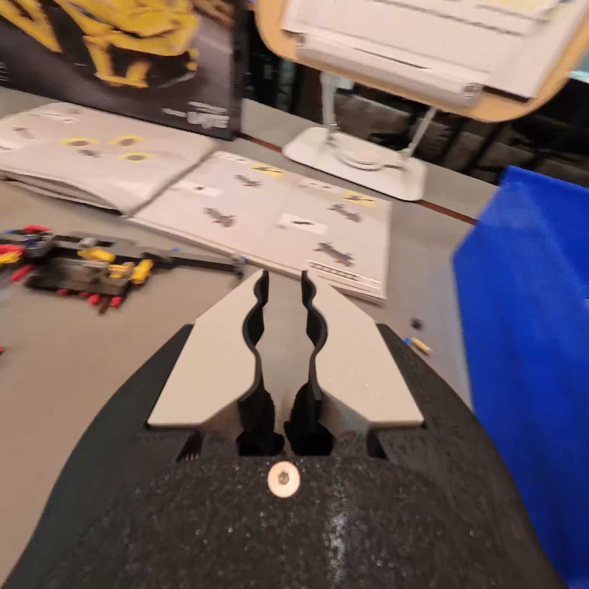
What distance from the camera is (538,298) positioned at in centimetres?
16.9

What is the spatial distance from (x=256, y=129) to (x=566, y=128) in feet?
4.050

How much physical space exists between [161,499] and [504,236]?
11.20 inches

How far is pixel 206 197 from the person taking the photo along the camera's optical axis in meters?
0.303

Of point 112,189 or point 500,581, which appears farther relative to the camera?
point 112,189

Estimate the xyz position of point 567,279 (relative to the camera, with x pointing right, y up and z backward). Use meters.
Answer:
(0.154, 0.008, -0.151)

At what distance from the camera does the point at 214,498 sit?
46 mm

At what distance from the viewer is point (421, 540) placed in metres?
0.042

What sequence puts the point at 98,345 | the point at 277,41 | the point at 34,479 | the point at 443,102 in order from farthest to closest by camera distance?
the point at 277,41 > the point at 443,102 > the point at 98,345 > the point at 34,479

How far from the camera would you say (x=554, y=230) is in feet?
0.914

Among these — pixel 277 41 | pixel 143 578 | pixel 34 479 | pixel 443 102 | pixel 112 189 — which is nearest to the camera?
pixel 143 578

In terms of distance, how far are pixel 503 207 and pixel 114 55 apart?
507mm

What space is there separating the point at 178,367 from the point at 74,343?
0.156 meters

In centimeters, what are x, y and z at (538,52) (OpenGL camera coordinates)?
(23.3, 23.2, -26.1)

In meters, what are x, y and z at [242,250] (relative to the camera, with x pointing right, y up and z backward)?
(-0.053, 0.044, -0.260)

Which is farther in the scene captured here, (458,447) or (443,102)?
(443,102)

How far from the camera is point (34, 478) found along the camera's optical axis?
5.09 inches

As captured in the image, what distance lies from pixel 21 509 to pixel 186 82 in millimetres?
468

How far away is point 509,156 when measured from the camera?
2.521 meters

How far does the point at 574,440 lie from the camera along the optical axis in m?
0.122

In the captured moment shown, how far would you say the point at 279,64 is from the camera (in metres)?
1.658

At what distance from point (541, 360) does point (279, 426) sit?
0.525 feet

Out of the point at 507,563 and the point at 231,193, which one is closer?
the point at 507,563
